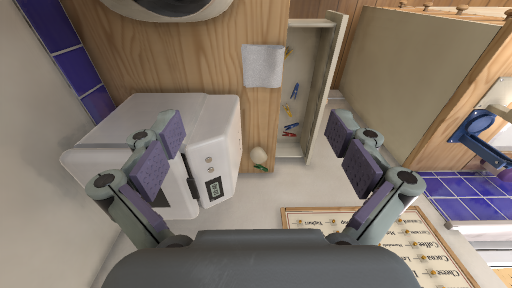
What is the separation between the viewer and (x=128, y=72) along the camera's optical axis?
0.564 meters

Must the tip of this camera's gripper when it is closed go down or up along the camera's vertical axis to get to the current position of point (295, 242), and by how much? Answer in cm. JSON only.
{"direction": "down", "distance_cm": 4.4}

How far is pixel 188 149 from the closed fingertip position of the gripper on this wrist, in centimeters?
29.9

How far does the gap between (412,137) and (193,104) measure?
929 millimetres

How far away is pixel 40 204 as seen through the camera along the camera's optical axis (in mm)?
413

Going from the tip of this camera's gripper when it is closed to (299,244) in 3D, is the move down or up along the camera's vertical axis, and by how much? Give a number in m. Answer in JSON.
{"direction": "down", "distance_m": 0.044}

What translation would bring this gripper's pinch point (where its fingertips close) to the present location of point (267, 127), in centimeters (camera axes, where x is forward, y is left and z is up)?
(56.1, -4.3, 4.5)

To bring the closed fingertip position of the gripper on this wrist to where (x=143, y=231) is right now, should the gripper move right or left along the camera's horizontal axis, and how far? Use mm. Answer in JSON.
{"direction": "left", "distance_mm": 41}

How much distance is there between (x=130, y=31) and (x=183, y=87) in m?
0.185

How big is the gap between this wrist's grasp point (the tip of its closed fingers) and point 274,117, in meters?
0.544

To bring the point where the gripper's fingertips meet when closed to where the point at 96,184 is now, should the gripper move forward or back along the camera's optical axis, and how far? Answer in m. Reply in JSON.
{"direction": "back", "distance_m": 0.060}

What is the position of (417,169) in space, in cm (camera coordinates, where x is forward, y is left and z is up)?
(86.4, -74.6, -11.8)

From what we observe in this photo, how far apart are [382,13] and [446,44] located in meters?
0.482

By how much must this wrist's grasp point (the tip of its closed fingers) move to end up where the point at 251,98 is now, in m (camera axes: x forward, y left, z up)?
(0.485, 0.015, 0.135)

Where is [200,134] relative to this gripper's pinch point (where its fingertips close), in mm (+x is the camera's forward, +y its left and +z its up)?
(292, 128, 5)

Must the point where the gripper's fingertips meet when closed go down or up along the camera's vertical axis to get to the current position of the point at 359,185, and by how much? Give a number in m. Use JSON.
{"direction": "down", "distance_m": 0.038}

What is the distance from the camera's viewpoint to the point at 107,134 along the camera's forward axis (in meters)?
0.423

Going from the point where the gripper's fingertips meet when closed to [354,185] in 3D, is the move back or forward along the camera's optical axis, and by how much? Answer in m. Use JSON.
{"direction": "back", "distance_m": 0.034}

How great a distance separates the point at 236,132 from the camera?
56.6 cm

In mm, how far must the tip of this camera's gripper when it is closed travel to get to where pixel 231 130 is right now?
351
